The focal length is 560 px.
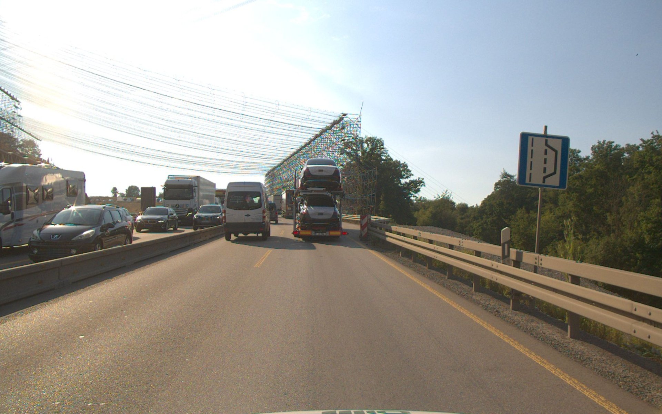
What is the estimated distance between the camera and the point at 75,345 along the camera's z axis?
20.7 feet

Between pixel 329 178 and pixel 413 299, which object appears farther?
pixel 329 178

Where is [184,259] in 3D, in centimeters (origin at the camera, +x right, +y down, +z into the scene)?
(-455, 159, 1663)

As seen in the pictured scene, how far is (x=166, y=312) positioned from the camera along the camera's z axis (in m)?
8.15

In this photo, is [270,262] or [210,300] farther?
[270,262]

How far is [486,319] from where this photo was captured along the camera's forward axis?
25.8 ft

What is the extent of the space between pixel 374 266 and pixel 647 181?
74.8 metres

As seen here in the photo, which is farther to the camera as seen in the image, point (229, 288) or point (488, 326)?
point (229, 288)

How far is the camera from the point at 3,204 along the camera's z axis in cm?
1620

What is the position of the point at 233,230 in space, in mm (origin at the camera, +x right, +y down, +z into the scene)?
(-4618, 1126, 24878)

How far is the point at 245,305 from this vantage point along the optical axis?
8.79 meters

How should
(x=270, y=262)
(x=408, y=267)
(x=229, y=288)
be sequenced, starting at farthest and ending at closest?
1. (x=270, y=262)
2. (x=408, y=267)
3. (x=229, y=288)

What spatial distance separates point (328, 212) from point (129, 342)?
19.0m

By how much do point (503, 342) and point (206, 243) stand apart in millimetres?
19425

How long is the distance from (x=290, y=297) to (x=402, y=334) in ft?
11.0

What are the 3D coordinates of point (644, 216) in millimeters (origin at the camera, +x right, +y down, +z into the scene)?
(37070, 1465, 67035)

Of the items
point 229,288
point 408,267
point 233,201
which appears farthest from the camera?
point 233,201

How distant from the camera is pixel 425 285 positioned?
11327 millimetres

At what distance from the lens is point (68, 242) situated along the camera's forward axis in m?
14.7

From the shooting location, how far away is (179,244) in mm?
20265

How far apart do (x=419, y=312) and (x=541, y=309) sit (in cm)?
270

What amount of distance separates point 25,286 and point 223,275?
4.36m

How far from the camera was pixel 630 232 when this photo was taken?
226 feet
